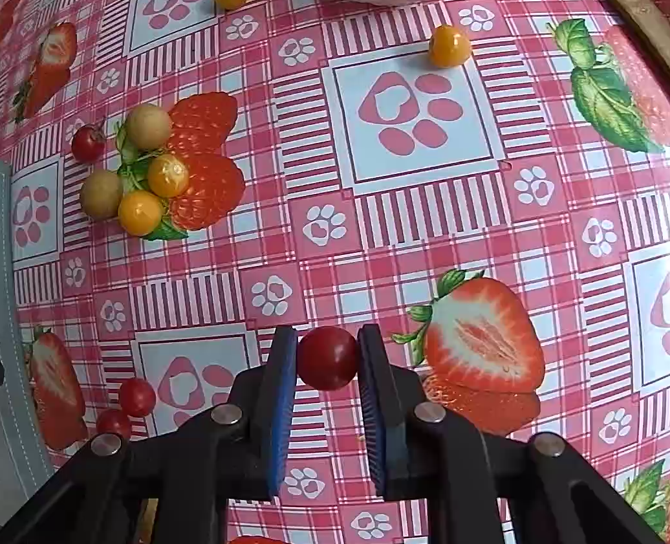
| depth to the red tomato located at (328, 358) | 11.8 centimeters. |
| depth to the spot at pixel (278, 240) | 18.2 centimeters. |
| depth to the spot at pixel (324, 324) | 17.7 centimeters. |
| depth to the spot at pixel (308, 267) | 17.9 centimeters. |
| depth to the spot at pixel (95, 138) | 18.8 centimeters. |
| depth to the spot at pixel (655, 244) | 14.9 centimeters. |
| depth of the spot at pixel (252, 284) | 18.3 centimeters. |
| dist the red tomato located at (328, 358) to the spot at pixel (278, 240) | 7.9 centimeters. |
